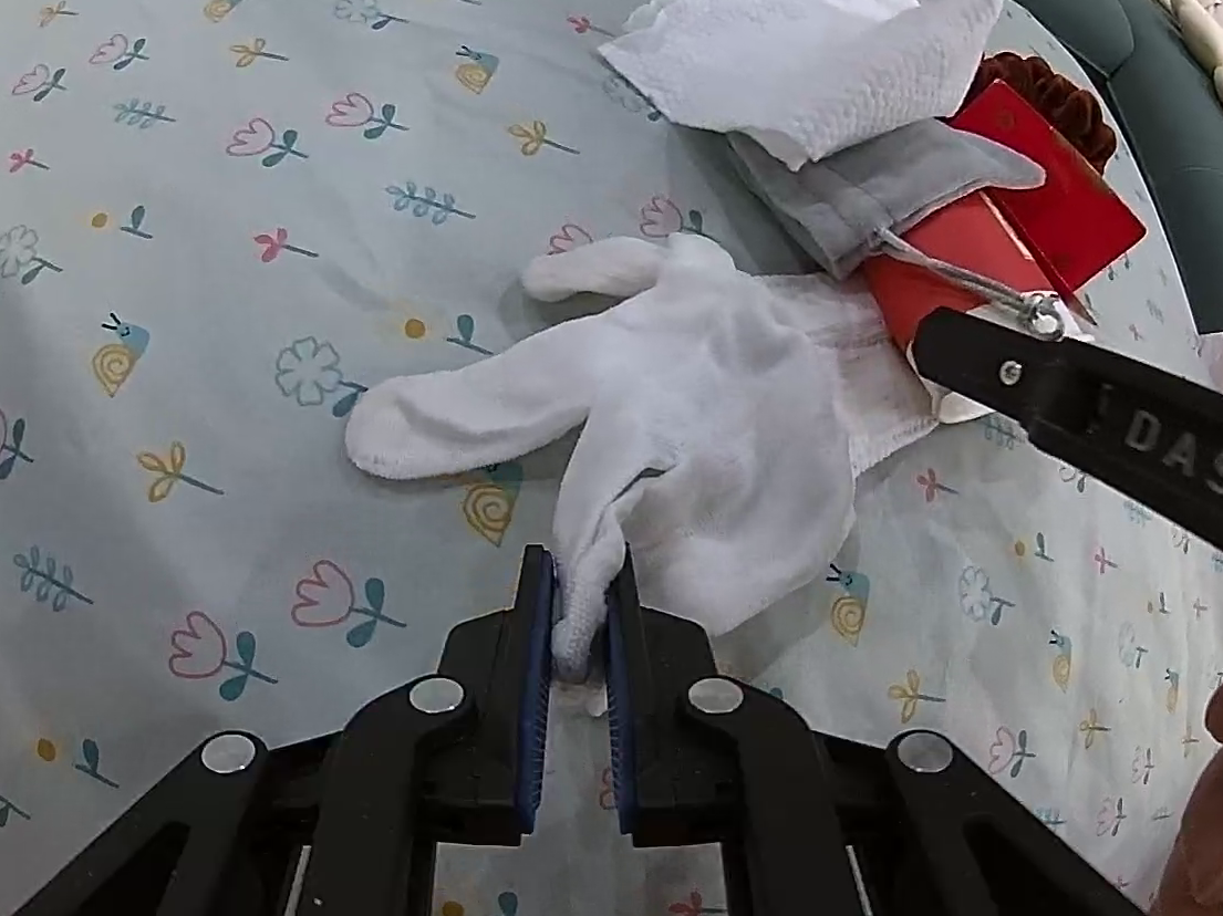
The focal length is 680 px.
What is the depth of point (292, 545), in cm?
13.5
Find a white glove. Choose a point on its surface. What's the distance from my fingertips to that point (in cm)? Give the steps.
Where the fingertips would meet: at (574, 564), depth: about 13.1 cm
White glove: at (729, 399), depth: about 14.7 cm
Ahead = object depth - fingertip depth = 14.7 - 13.1 = 1.6 cm
Right of the fingertips: about 3.4 cm
Down from the fingertips: about -3.2 cm
Distance = sqrt(ahead^2 + right^2 + down^2) = sqrt(1.6^2 + 3.4^2 + (-3.2)^2) = 4.9 cm
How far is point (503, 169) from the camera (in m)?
0.186
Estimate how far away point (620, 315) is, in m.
0.153
